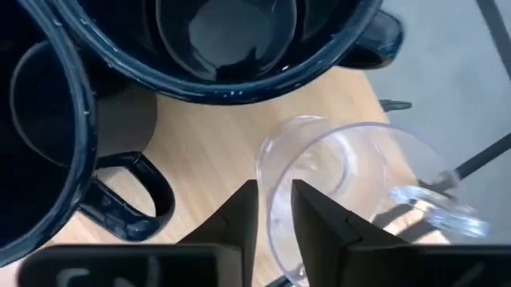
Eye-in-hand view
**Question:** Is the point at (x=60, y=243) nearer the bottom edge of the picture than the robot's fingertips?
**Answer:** Yes.

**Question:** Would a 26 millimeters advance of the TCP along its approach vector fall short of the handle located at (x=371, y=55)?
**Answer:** No.

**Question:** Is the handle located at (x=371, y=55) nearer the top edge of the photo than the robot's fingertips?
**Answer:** Yes.

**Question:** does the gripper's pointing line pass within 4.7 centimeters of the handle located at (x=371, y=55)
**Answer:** No.

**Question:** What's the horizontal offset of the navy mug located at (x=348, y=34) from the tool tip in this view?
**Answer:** Right by 1.7 centimeters.

